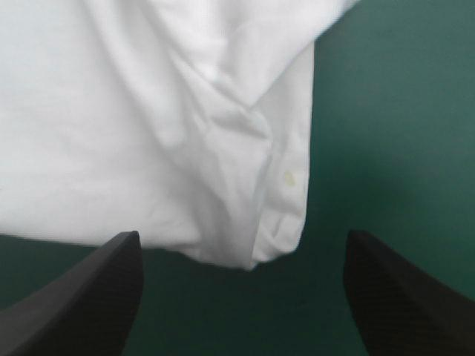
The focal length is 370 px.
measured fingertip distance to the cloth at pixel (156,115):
0.055m.
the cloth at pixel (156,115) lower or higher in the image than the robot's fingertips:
Higher.
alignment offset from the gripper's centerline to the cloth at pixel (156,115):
Left: 0.028m; up: 0.045m.
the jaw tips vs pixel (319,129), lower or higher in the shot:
Lower.
